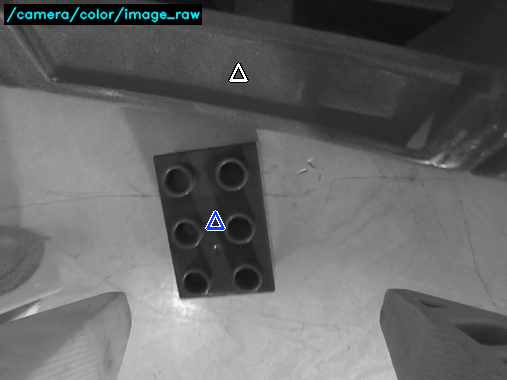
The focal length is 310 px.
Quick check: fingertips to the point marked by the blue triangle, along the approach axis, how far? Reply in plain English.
Around 1.2 centimeters forward.

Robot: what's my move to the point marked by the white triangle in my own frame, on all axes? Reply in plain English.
0.4 centimeters to the left, 6.6 centimeters up and 0.3 centimeters forward in the hand's frame.

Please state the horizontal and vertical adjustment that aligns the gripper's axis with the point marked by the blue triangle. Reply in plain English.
1.2 centimeters to the left and 2.3 centimeters up, then it's aligned.

